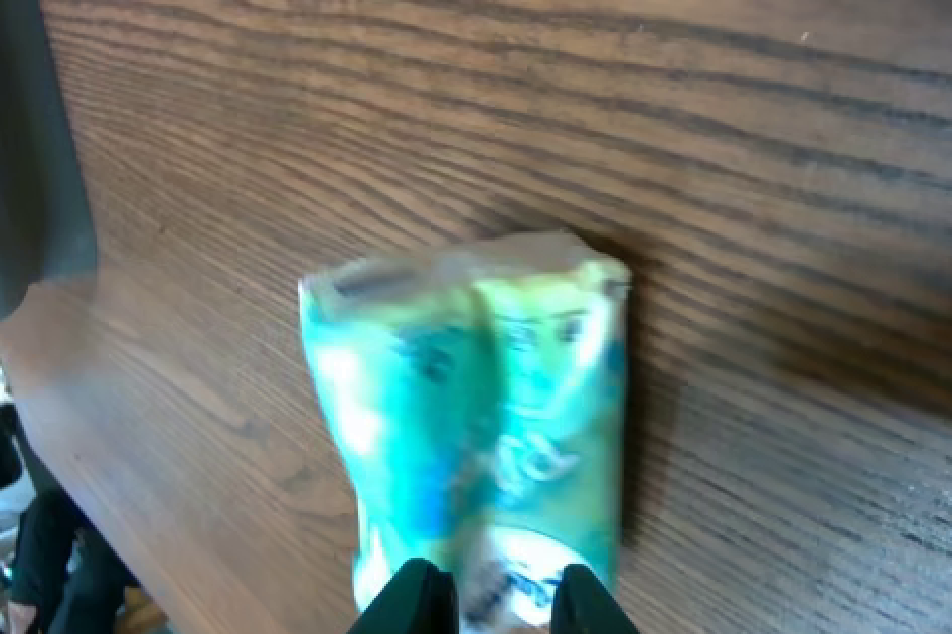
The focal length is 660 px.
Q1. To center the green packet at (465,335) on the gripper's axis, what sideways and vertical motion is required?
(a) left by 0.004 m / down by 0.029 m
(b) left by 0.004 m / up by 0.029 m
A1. b

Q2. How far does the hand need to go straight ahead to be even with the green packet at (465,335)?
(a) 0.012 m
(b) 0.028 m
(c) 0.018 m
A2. b

